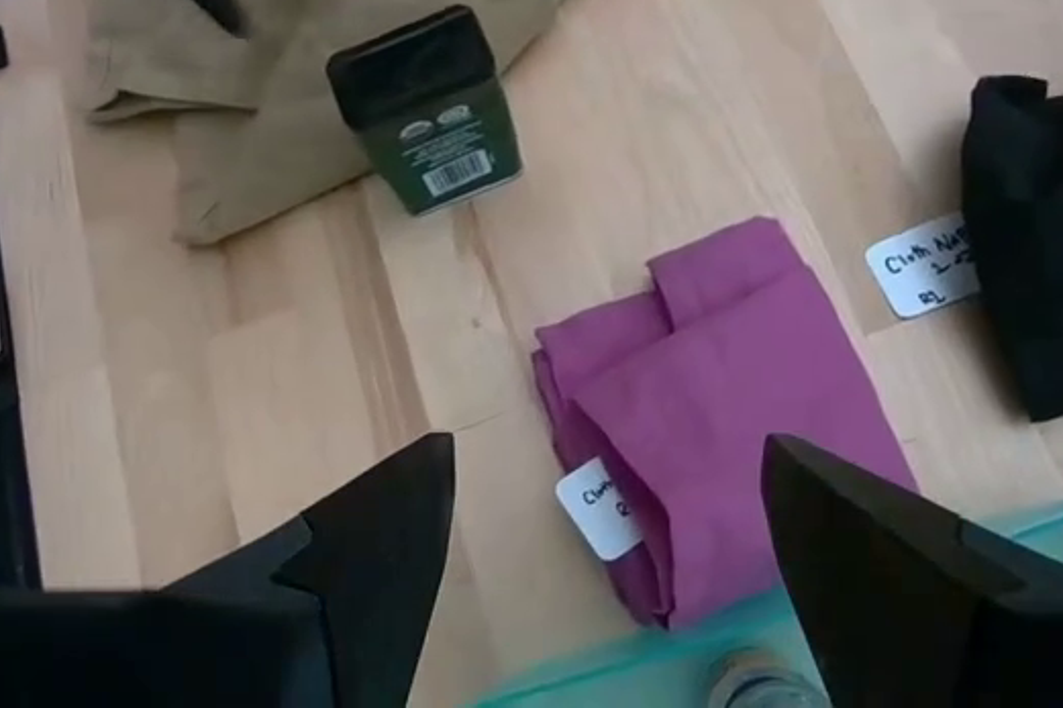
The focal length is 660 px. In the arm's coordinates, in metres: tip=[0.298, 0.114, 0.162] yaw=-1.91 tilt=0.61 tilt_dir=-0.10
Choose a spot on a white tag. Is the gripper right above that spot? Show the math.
White tag: at (594, 504)
Going straight down, the gripper lands at: (637, 478)
Gap right in the image ≈ -0.017 m
Gap up in the image ≈ -0.009 m
Image right, in the arm's axes = (cos(yaw), sin(yaw)) = (cos(-1.91), sin(-1.91)) = (-0.333, -0.943)
Image up, in the arm's axes = (-sin(yaw), cos(yaw)) = (0.943, -0.333)
Move = gap right × image right + gap up × image up = -0.017 × (-0.333, -0.943) + (-0.009) × (0.943, -0.333) = (-0.003, 0.019) m
New position = tip + move = (0.298, 0.114) + (-0.003, 0.019) = (0.295, 0.133) m
Length of the move = √((-0.003)² + 0.019²) = 0.019 m
Lined up (within 0.02 m)? 0.019 < 0.02, so yes
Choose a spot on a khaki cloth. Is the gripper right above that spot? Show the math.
Khaki cloth: at (268, 149)
Going straight down, the gripper lands at: (637, 478)
Gap right in the image ≈ -0.162 m
Gap up in the image ≈ 0.146 m
Image right, in the arm's axes = (cos(yaw), sin(yaw)) = (cos(-1.91), sin(-1.91)) = (-0.333, -0.943)
Image up, in the arm's axes = (-sin(yaw), cos(yaw)) = (0.943, -0.333)
Move = gap right × image right + gap up × image up = -0.162 × (-0.333, -0.943) + 0.146 × (0.943, -0.333) = (0.192, 0.104) m
New position = tip + move = (0.298, 0.114) + (0.192, 0.104) = (0.490, 0.218) m
Length of the move = √(0.192² + 0.104²) = 0.218 m
Lined up (within 0.02 m)? 0.218 ≥ 0.02, so no
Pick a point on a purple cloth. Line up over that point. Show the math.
Purple cloth: at (709, 364)
Going straight down, the gripper lands at: (637, 478)
Gap right in the image ≈ 0.026 m
Gap up in the image ≈ 0.041 m
Image right, in the arm's axes = (cos(yaw), sin(yaw)) = (cos(-1.91), sin(-1.91)) = (-0.333, -0.943)
Image up, in the arm's axes = (-sin(yaw), cos(yaw)) = (0.943, -0.333)
Move = gap right × image right + gap up × image up = 0.026 × (-0.333, -0.943) + 0.041 × (0.943, -0.333) = (0.030, -0.038) m
New position = tip + move = (0.298, 0.114) + (0.030, -0.038) = (0.328, 0.076) m
Length of the move = √(0.030² + (-0.038)²) = 0.048 m
Lined up to begin with (within 0.02 m)? 0.048 ≥ 0.02, so no
